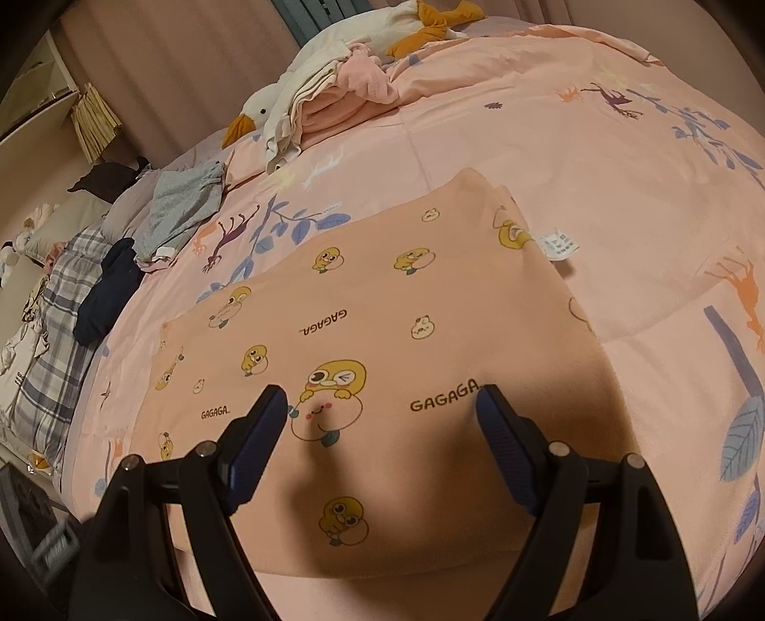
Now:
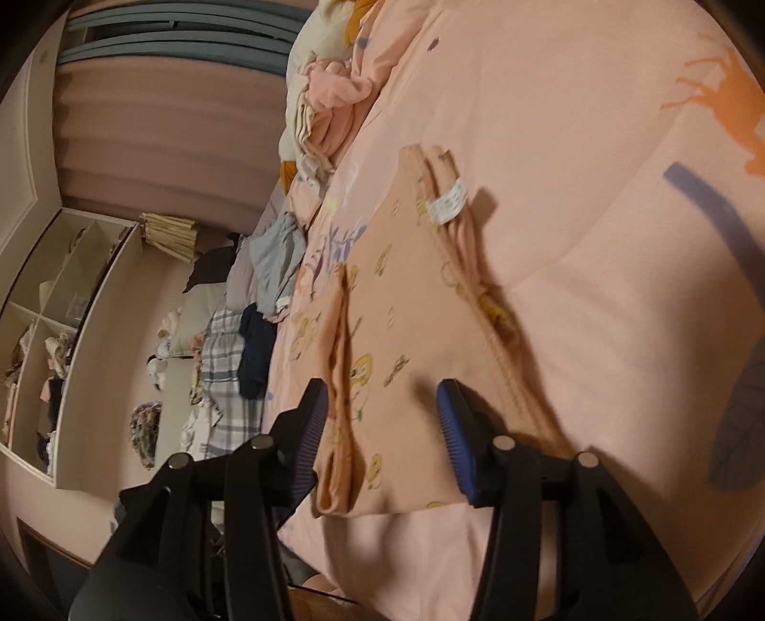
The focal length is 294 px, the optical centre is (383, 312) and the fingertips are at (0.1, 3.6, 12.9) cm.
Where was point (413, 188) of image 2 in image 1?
[489, 211]
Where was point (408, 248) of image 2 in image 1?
[470, 263]
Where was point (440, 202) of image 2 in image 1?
[540, 239]
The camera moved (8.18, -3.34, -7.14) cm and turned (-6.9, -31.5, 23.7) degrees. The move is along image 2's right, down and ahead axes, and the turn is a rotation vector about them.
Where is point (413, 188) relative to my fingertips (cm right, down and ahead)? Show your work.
Match in image 1: (489, 211)
Lens distortion: small
With the camera's turn undone = (489, 211) rotated by (6.9, 31.5, -23.7) degrees = (660, 17)
Parallax in x = 660 − 413 = 247 px
Pixels from centre = 660 − 383 = 277 px
Depth = (focal length × move right − pixels from centre × move ahead) ÷ parallax = (294 × 8.18 − 277 × (-7.14)) ÷ 247 = (2404.92 − (-1977.78)) ÷ 247 = 4382.7 ÷ 247 = 17.7 cm
Right of the camera ≈ 1.9 cm
Down from the camera ≈ -7.9 cm
Offset = (right, down, depth) − fingertips = (1.9, -7.9, 17.7) − (0.1, 3.6, 12.9) = (1.8, -11.5, 4.8) cm
If I closed now, would that point be between the fingertips? no
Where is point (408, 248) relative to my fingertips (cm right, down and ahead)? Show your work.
Match in image 1: (470, 263)
Lens distortion: small
With the camera's turn undone = (470, 263) rotated by (6.9, 31.5, -23.7) degrees = (656, 110)
Parallax in x = 656 − 408 = 248 px
Pixels from centre = 656 − 383 = 273 px
Depth = (focal length × move right − pixels from centre × move ahead) ÷ parallax = (294 × 8.18 − 273 × (-7.14)) ÷ 248 = (2404.92 − (-1949.22)) ÷ 248 = 4354.14 ÷ 248 = 17.6 cm
Right of the camera = (x − centre x) × depth ÷ focal length = (408 − 383) × 17.6 ÷ 294 = 1.5 cm
Down from the camera = (y − centre y) × depth ÷ focal length = (248 − 312) × 17.6 ÷ 294 = -3.8 cm
Offset = (right, down, depth) − fingertips = (1.5, -3.8, 17.6) − (0.1, 3.6, 12.9) = (1.4, -7.4, 4.7) cm
If I closed now, would that point be between the fingertips? no
